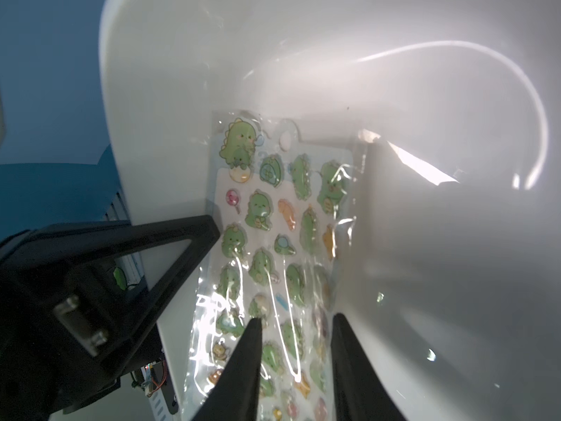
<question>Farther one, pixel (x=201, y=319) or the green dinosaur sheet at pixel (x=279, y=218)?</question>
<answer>pixel (x=201, y=319)</answer>
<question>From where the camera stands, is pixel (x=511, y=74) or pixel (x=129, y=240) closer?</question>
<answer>pixel (x=511, y=74)</answer>
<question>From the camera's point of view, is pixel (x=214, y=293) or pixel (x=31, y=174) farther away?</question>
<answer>pixel (x=31, y=174)</answer>
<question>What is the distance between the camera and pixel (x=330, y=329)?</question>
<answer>10.9 centimeters</answer>
